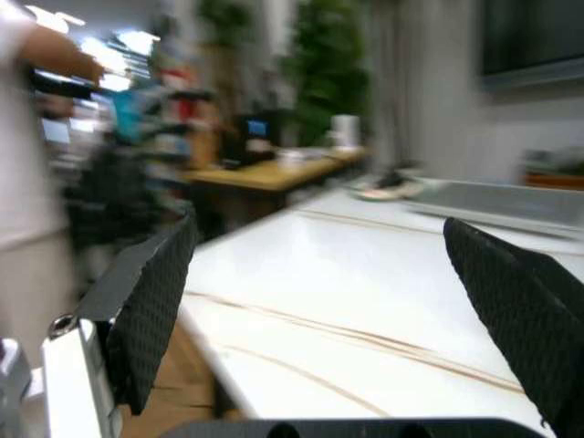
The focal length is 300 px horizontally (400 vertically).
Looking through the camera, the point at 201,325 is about 18.6 inches away.
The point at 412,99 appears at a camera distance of 103.9 inches.
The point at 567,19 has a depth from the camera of 66.4 inches.
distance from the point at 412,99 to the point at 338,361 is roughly 105.5 inches
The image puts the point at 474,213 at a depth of 23.9 inches.
